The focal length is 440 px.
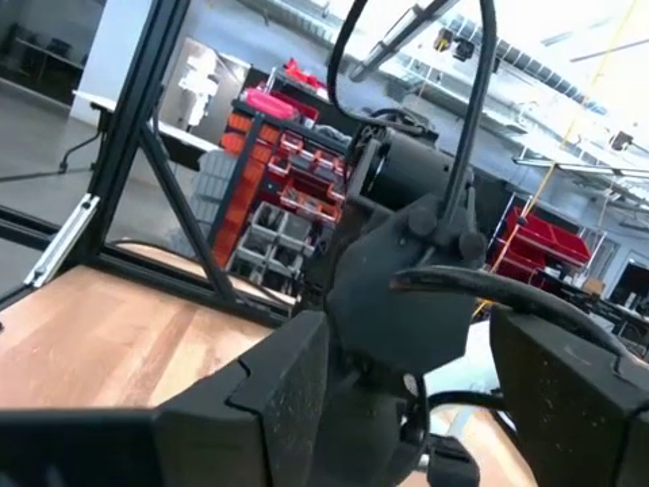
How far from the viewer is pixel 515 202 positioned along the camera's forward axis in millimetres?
4644

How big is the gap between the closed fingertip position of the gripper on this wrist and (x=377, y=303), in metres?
0.073

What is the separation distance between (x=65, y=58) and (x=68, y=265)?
5606 millimetres

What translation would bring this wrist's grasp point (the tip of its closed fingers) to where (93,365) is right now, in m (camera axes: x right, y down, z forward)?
(-0.261, 0.109, 0.372)

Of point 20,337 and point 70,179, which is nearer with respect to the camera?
point 20,337

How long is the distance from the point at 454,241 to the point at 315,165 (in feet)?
7.197

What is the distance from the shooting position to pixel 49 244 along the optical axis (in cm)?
67.5

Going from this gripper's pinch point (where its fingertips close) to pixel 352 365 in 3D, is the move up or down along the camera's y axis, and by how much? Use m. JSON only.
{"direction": "down", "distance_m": 0.035}

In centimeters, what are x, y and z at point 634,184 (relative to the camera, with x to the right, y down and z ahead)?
(367.0, -69.7, 479.5)

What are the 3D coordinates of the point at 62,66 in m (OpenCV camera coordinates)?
(-2.930, -1.989, 5.214)

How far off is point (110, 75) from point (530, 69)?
182.21 inches

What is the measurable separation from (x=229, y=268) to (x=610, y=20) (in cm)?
397.7

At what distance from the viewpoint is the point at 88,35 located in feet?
16.959

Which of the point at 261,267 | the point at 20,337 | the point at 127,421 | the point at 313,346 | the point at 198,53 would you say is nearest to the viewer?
the point at 127,421

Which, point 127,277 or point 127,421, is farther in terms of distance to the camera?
point 127,277

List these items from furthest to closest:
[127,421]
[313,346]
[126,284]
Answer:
[126,284], [313,346], [127,421]

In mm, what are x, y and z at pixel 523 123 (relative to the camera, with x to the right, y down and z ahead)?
(2270, -1361, 4755)

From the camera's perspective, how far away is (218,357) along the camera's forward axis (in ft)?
1.930

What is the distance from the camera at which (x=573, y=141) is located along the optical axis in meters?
4.740

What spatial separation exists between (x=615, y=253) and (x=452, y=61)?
116.16 inches

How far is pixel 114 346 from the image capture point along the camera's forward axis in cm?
52.7

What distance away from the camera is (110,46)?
16.648 feet

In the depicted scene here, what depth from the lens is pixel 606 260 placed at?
4833 millimetres

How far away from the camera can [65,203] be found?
3288mm

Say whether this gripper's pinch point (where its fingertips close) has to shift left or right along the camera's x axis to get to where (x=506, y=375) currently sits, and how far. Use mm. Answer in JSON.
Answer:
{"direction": "right", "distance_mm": 18}

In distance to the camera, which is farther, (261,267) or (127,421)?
(261,267)

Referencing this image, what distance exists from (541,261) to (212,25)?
4296 mm
